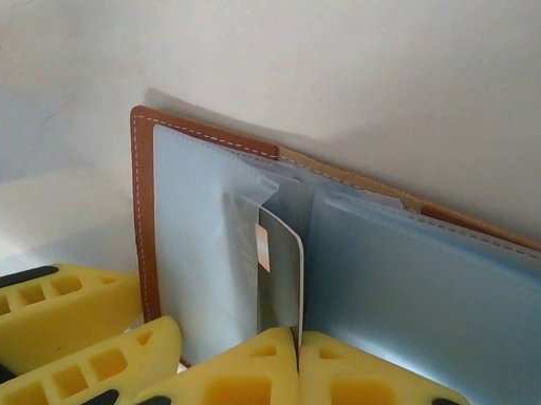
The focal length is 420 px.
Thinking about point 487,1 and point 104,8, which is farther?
point 104,8

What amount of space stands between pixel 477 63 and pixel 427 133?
1.7 centimetres

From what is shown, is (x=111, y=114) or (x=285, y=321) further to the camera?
(x=111, y=114)

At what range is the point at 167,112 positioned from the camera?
13.6cm

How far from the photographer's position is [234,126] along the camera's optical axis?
12.5cm

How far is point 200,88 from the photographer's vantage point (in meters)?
0.130

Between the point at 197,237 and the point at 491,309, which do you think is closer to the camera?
the point at 491,309

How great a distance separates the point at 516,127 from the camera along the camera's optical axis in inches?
3.11

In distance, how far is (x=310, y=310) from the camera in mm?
111

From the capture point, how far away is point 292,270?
10.1 cm

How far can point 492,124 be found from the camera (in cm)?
8.1

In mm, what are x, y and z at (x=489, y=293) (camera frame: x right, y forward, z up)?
(45, 82, -19)

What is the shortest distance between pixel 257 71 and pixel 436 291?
0.240 ft

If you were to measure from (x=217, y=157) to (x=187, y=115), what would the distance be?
0.026 m

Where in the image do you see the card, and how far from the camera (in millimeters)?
(281, 271), 106 millimeters

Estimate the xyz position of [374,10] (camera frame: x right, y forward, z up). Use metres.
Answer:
(0.023, 0.090, 0.042)

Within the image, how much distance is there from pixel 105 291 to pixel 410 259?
0.128 meters

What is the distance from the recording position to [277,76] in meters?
0.111
